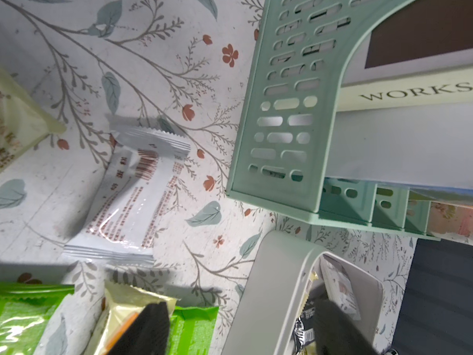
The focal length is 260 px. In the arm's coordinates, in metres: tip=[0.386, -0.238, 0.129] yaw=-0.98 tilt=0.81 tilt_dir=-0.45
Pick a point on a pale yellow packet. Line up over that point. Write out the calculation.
Pale yellow packet: at (126, 299)
Going straight down, the gripper lands at: (135, 241)
Gap right in the picture ≈ -0.005 m
Gap up in the picture ≈ -0.035 m
Picture right, in the arm's axes = (cos(yaw), sin(yaw)) = (cos(-0.98), sin(-0.98)) = (0.557, -0.830)
Picture up, in the arm's axes = (-sin(yaw), cos(yaw)) = (0.830, 0.557)
Move = gap right * picture right + gap up * picture up = -0.005 * (0.557, -0.830) + (-0.035) * (0.830, 0.557) = (-0.032, -0.015) m
Goal = tip + move = (0.386, -0.238) + (-0.032, -0.015) = (0.354, -0.253) m
Distance to move = sqrt((-0.032)^2 + (-0.015)^2) = 0.035 m
Lined up before moving (within 0.02 m)? 0.035 >= 0.02, so no
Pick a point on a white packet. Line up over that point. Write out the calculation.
White packet: at (134, 194)
Going straight down, the gripper lands at: (135, 241)
Gap right in the picture ≈ -0.002 m
Gap up in the picture ≈ 0.029 m
Picture right, in the arm's axes = (cos(yaw), sin(yaw)) = (cos(-0.98), sin(-0.98)) = (0.557, -0.830)
Picture up, in the arm's axes = (-sin(yaw), cos(yaw)) = (0.830, 0.557)
Move = gap right * picture right + gap up * picture up = -0.002 * (0.557, -0.830) + 0.029 * (0.830, 0.557) = (0.023, 0.018) m
Goal = tip + move = (0.386, -0.238) + (0.023, 0.018) = (0.409, -0.220) m
Distance to move = sqrt(0.023^2 + 0.018^2) = 0.029 m
Lined up before moving (within 0.02 m)? 0.029 >= 0.02, so no
